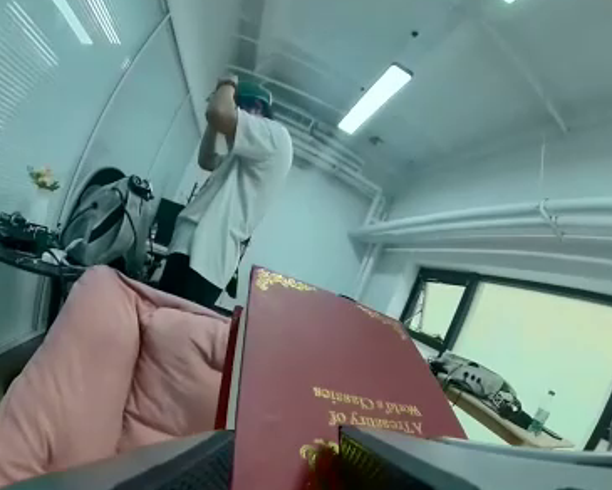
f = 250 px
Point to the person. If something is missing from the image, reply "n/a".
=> (x=245, y=178)
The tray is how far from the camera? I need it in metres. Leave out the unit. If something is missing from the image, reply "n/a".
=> n/a
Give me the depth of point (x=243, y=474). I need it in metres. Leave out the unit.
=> 0.08
